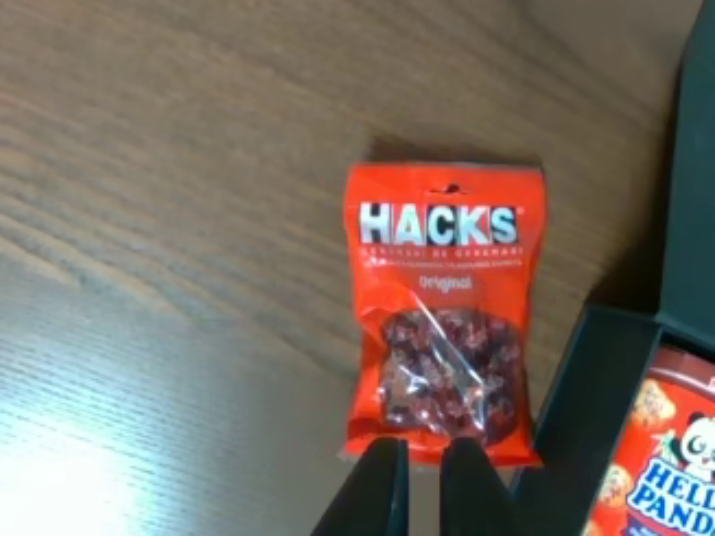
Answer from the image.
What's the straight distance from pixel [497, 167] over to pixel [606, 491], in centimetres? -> 17.3 cm.
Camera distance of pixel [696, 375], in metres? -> 0.331 m.
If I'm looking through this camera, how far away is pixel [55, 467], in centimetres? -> 38.6 cm.
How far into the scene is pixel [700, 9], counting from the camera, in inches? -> 16.2 in.
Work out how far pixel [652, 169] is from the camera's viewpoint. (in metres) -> 0.413 m.
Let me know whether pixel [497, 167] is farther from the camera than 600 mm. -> No.
